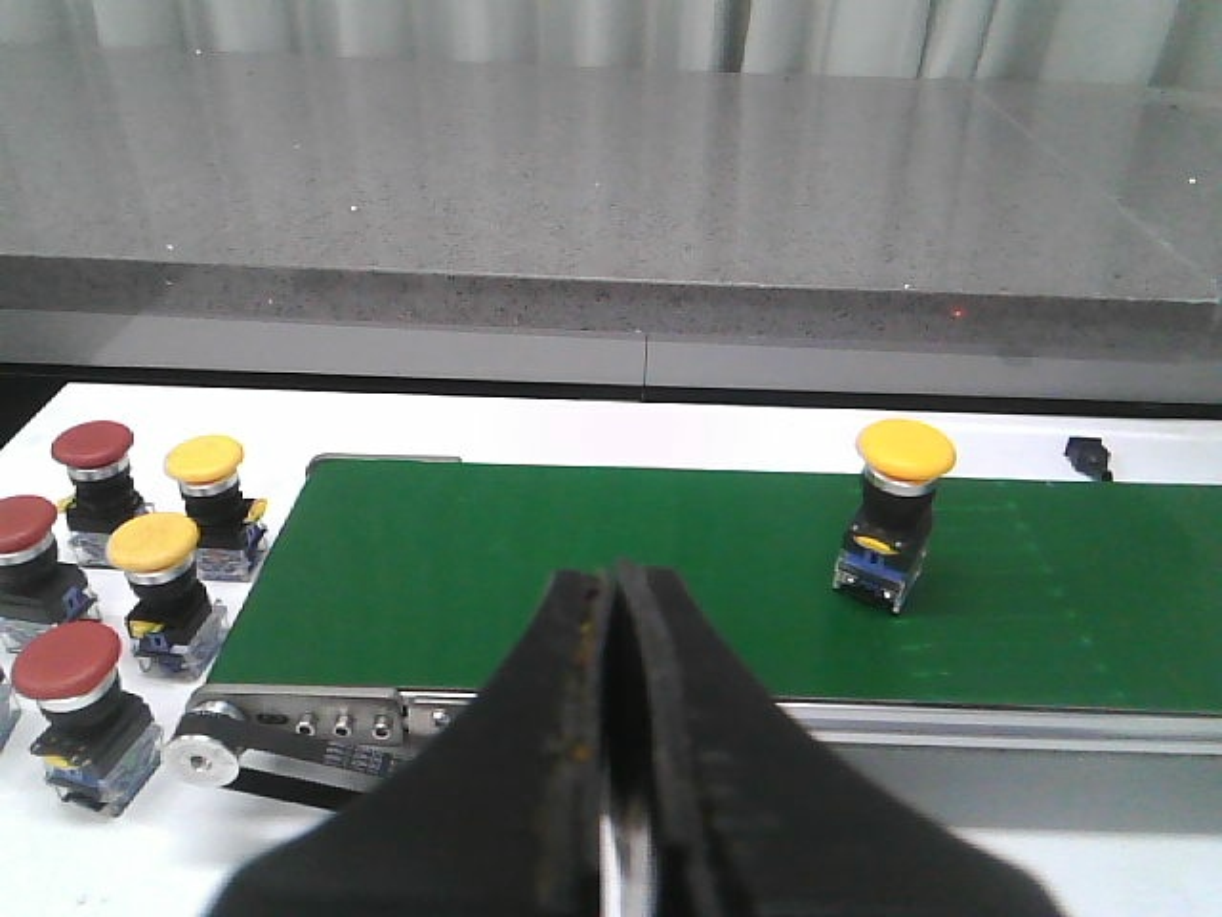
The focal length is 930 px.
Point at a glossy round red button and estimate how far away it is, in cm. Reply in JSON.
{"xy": [27, 516], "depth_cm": 43.2}
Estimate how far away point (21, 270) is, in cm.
63.4
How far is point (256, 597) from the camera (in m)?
0.400
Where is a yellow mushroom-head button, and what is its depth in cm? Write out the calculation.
Position in the image: (205, 459)
Edge pixels: (167, 460), (241, 460)
Span in pixels = 241 - 167 = 74 px
Actual span ~ 3.6 cm
Depth = focal length * actual span / span in pixels = 930 * 3.6 / 74 = 45.2 cm
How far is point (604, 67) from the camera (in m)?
1.169
